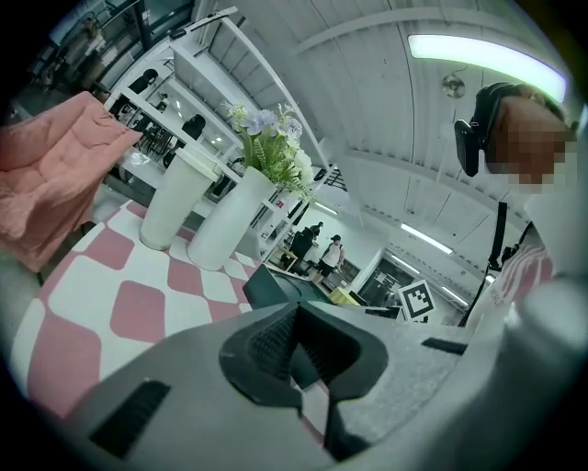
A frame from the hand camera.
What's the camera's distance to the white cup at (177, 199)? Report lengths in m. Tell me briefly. The white cup at (177, 199) lies at roughly 0.19 metres from the camera.
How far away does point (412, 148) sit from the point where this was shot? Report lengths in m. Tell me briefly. The distance between the lens and point (412, 148) is 1.45 metres.
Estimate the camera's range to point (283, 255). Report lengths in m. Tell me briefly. Point (283, 255) lies at roughly 2.61 metres from the camera.
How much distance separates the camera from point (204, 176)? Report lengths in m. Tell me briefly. From the viewpoint of this photo, point (204, 176) is 0.20 metres away.
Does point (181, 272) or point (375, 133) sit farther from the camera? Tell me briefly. Comparing point (181, 272) with point (375, 133), the object at greater depth is point (375, 133).
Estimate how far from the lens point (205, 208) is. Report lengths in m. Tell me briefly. The distance from the camera to point (205, 208) is 1.15 metres.
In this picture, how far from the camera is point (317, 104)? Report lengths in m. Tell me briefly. Looking through the camera, point (317, 104) is about 1.67 metres away.
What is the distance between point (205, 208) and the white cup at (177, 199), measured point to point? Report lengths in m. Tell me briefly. The actual distance between point (205, 208) and the white cup at (177, 199) is close to 1.16 metres.
